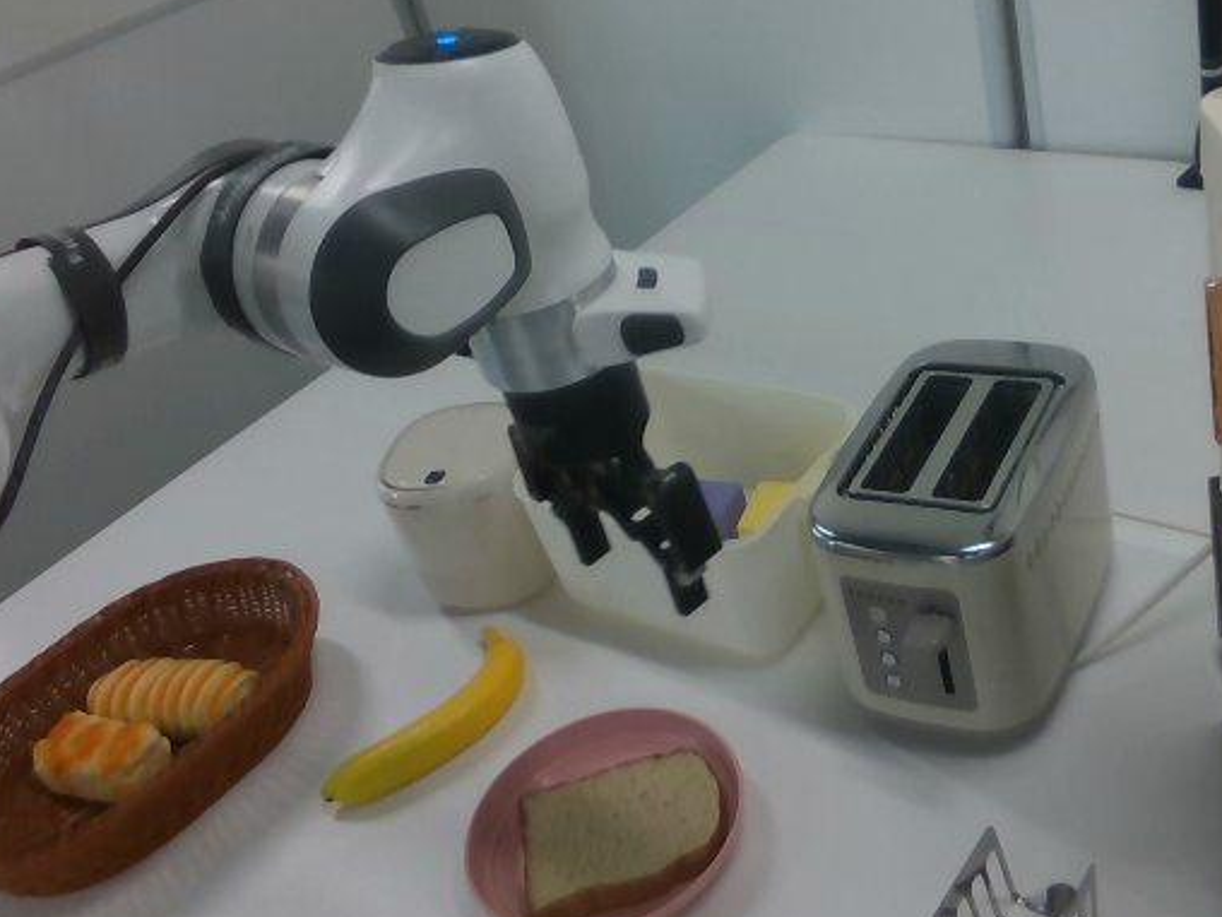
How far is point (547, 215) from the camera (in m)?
0.712
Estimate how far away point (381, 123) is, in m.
0.666
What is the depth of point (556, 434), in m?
0.781
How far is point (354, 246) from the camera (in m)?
0.636
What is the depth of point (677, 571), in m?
0.827
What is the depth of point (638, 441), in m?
0.802
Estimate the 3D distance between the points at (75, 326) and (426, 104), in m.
0.187
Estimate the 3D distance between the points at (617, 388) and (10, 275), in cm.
29.4
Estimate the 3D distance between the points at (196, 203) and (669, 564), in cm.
31.1
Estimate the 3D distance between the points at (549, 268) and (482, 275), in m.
0.059
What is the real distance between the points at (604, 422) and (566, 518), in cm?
13.1
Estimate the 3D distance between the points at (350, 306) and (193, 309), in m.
0.117
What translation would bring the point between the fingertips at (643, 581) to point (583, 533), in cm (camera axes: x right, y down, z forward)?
-3.8, -2.8, 1.5
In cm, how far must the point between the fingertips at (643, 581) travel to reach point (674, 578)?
5.8
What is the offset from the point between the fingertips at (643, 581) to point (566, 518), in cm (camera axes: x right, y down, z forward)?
-4.8, -3.7, 1.0
